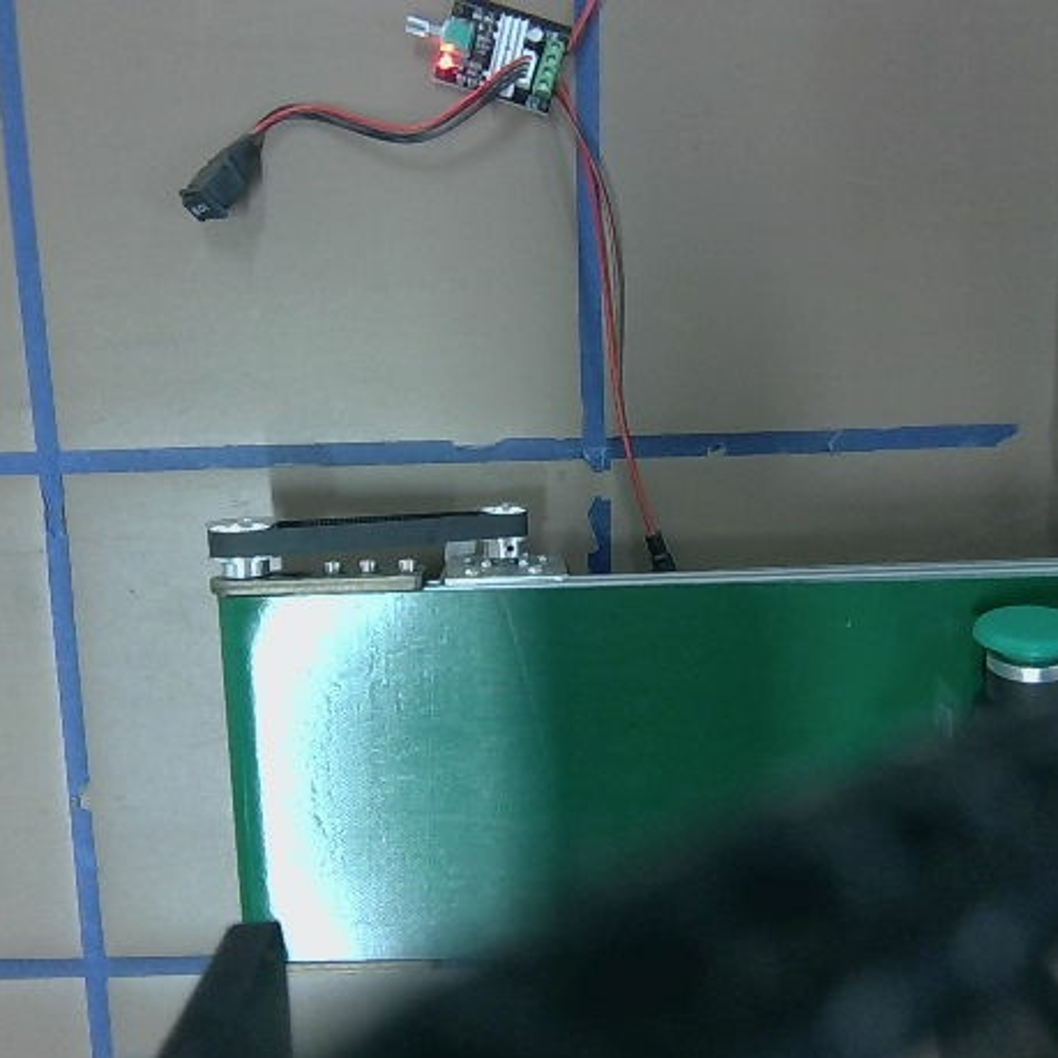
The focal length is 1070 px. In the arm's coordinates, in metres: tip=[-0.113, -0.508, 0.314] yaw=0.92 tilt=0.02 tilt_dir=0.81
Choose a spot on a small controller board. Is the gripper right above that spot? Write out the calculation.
Small controller board: at (485, 35)
Going straight down, the gripper lands at: (544, 632)
Gap right in the image ≈ -0.018 m
Gap up in the image ≈ 0.238 m
Image right, in the arm's axes = (cos(yaw), sin(yaw)) = (cos(0.92), sin(0.92)) = (0.606, 0.796)
Image up, in the arm's axes = (-sin(yaw), cos(yaw)) = (-0.796, 0.606)
Move = gap right · image right + gap up · image up = -0.018 · (0.606, 0.796) + 0.238 · (-0.796, 0.606) = (-0.200, 0.130) m
New position = tip + move = (-0.113, -0.508) + (-0.200, 0.130) = (-0.313, -0.378) m
Distance to move = √((-0.200)² + 0.130²) = 0.239 m
Lined up (within 0.02 m)? 0.239 ≥ 0.02, so no
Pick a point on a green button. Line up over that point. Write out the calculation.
Green button: at (1029, 635)
Going straight down, the gripper lands at: (544, 632)
Gap right in the image ≈ 0.178 m
Gap up in the image ≈ -0.003 m
Image right, in the arm's axes = (cos(yaw), sin(yaw)) = (cos(0.92), sin(0.92)) = (0.606, 0.796)
Image up, in the arm's axes = (-sin(yaw), cos(yaw)) = (-0.796, 0.606)
Move = gap right · image right + gap up · image up = 0.178 · (0.606, 0.796) + (-0.003) · (-0.796, 0.606) = (0.110, 0.140) m
New position = tip + move = (-0.113, -0.508) + (0.110, 0.140) = (-0.003, -0.368) m
Distance to move = √(0.110² + 0.140²) = 0.178 m
Lined up to begin with (within 0.02 m)? 0.178 ≥ 0.02, so no
